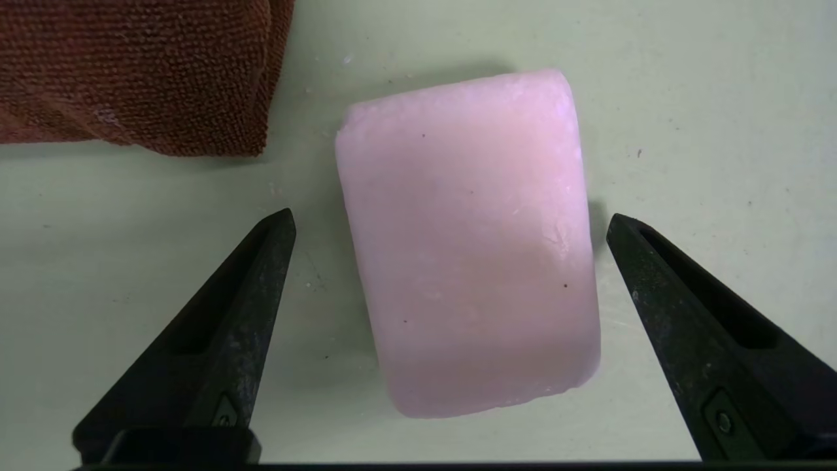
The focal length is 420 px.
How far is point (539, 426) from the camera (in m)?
0.143
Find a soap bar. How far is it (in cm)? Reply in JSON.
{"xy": [467, 243], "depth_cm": 10.3}
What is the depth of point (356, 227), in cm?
10.3
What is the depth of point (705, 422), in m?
0.081
